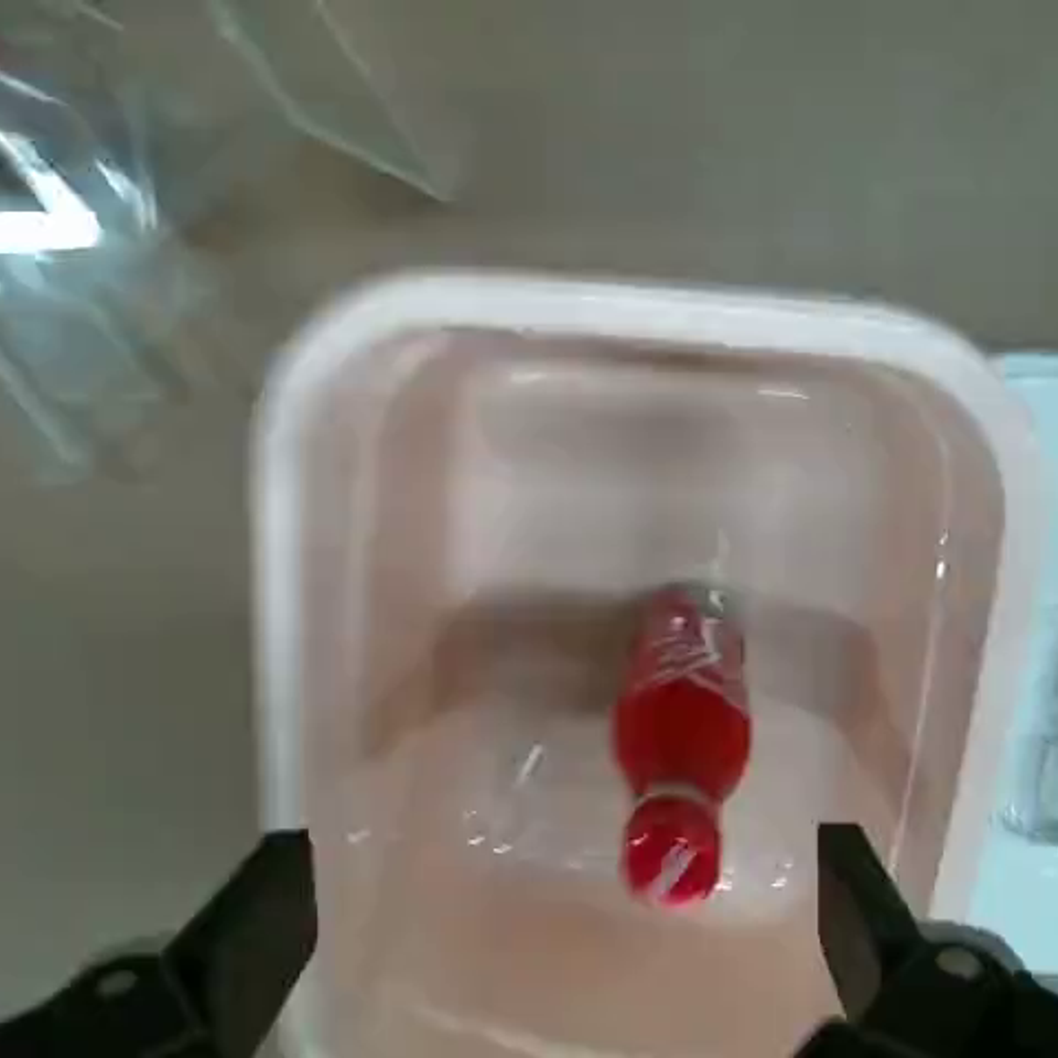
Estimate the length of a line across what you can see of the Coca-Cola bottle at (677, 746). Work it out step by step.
Physical span ≈ 4.8 cm
Endpoints: (611, 746), (750, 746)
Apparent span = 750 - 611 = 139 px
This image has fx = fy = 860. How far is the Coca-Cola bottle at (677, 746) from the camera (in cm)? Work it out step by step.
Distance = focal length × physical span / apparent span = 860 × 4.8 / 139 = 29.7 cm
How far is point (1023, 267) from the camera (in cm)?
35.6
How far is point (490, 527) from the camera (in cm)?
40.5
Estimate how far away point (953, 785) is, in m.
0.272
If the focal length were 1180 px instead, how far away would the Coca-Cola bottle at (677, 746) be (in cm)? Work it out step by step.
Distance = focal length × physical span / apparent span = 1180 × 4.8 / 139 = 40.7 cm
